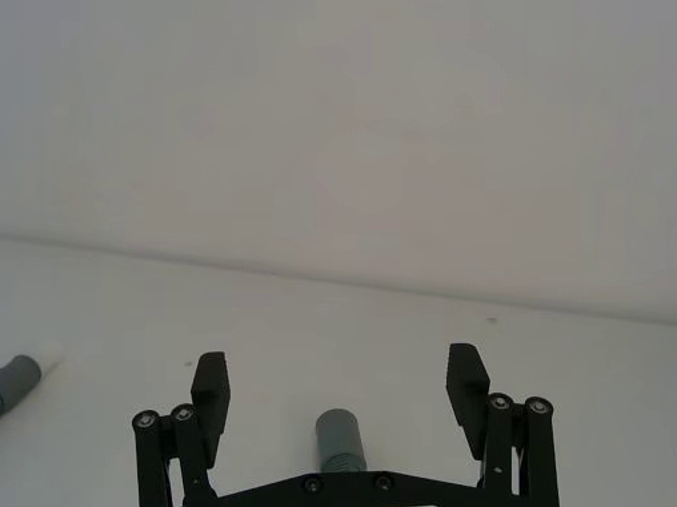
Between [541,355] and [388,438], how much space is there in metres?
0.17

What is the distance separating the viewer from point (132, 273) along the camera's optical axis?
0.52 m

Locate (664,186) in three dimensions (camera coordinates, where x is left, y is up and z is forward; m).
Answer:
(-0.299, 0.061, 0.489)

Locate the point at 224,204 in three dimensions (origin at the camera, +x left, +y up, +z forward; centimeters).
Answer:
(11.9, 5.1, 54.1)

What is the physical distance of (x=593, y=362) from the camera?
46.0 cm

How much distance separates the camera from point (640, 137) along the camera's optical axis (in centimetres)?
46.7

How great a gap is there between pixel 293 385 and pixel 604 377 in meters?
0.26

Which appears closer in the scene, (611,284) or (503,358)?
(503,358)

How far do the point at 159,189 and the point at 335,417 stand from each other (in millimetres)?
326

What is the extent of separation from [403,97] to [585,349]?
0.911 ft

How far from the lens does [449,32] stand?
437mm

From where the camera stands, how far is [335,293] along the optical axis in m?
0.52

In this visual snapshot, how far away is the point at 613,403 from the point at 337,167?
0.31 m

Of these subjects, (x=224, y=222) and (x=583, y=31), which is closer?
(x=583, y=31)

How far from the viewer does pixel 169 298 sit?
489 mm

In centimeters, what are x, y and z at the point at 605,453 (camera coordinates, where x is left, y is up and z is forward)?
(-19.0, -14.2, 37.6)

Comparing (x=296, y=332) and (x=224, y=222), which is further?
(x=224, y=222)

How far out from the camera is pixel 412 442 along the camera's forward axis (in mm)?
370

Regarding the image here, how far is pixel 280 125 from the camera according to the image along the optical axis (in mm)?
492

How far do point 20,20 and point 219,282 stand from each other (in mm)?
302

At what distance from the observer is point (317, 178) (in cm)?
51.7
